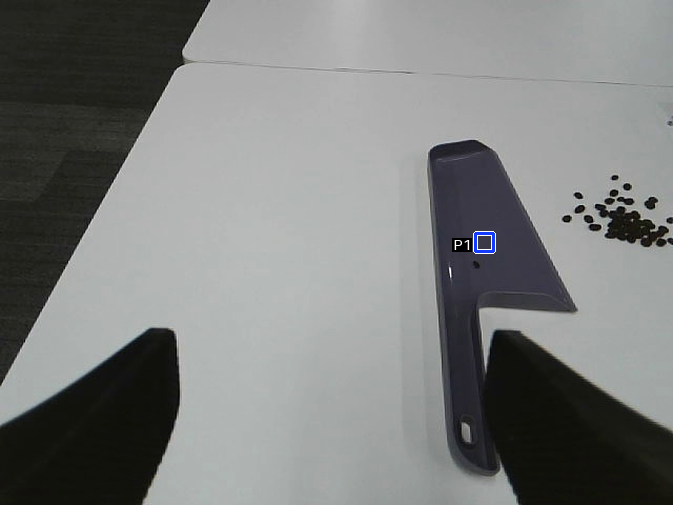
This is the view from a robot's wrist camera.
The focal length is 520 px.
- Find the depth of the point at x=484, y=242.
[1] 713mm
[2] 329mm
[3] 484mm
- 3
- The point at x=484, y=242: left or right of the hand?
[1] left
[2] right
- 2
